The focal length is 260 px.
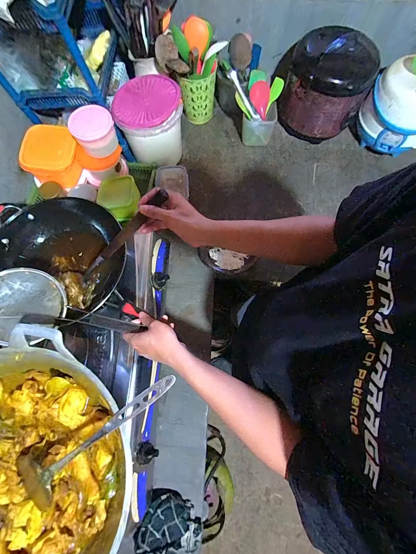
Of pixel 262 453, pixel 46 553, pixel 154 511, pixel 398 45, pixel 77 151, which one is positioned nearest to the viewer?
pixel 262 453

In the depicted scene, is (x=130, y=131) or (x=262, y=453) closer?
(x=262, y=453)

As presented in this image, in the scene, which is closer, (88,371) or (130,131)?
(88,371)

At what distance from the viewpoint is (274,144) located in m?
0.968

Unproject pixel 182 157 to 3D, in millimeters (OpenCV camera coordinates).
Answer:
(-95, -443, 957)

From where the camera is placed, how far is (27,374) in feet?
1.687

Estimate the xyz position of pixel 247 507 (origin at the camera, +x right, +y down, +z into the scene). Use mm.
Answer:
(179, 1042, 1170)

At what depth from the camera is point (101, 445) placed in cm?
47.8

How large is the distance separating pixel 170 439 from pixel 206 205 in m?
0.720

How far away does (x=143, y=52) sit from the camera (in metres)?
0.797

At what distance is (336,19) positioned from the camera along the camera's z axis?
0.817 m

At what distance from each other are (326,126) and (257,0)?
43.1cm

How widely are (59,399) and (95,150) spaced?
62.1cm

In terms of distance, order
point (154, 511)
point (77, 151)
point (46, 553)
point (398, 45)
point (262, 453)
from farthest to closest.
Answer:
point (398, 45) > point (77, 151) > point (154, 511) > point (46, 553) > point (262, 453)

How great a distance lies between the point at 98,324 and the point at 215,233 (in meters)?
0.294

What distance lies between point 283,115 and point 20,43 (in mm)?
812

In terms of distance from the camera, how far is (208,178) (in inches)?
36.20

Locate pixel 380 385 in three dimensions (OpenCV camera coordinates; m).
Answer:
(0.151, 0.096, 0.228)

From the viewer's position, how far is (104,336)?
644 mm

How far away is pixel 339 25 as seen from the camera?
0.826 metres

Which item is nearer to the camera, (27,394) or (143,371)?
(27,394)

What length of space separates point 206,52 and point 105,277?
769mm

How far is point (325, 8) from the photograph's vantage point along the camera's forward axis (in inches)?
31.48
